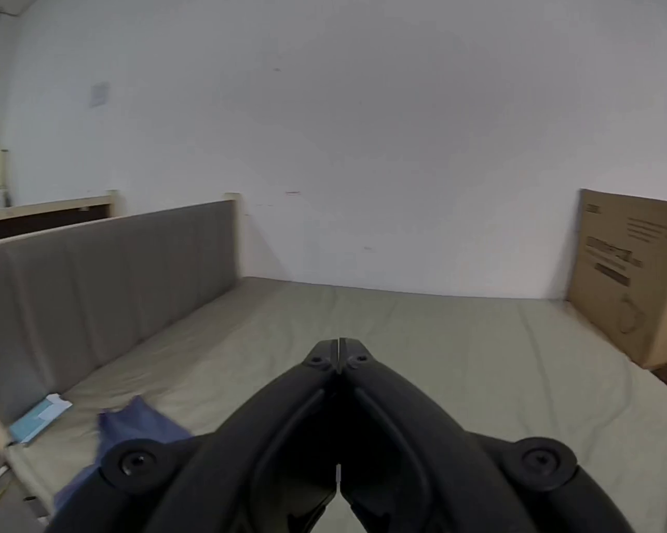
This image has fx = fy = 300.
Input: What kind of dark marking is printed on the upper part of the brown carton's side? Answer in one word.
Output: Text
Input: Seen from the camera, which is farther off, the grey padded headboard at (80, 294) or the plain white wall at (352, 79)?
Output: The plain white wall
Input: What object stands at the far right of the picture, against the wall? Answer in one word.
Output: Box
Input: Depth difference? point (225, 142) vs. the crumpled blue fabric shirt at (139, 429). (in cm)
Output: 75.4 cm
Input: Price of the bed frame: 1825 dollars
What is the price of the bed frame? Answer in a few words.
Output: 1825 dollars
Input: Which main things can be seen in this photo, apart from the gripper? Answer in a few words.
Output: Bed, headboard, cardboard box, blue cloth, light blue packet, wall
